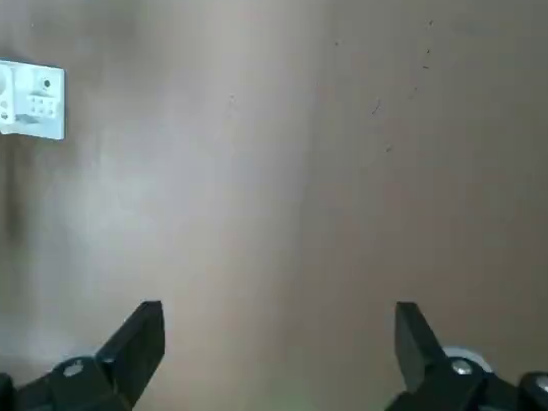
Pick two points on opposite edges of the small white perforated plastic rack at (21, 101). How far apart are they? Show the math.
Physical size ≈ 9.8 cm
Opposite edges: (16, 133), (24, 63)
Apparent size = √((24 - 16)² + (133 - 63)²) = 70 px
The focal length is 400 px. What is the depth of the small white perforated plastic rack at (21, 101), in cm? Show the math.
Depth = focal length · physical size / apparent size = 400 · 9.8 / 70 = 56.0 cm
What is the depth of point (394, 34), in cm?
50.7
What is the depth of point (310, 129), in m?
0.540
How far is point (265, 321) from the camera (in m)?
0.606
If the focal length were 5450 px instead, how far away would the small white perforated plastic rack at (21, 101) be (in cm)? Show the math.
Depth = focal length · physical size / apparent size = 5450 · 9.8 / 70 = 763.0 cm
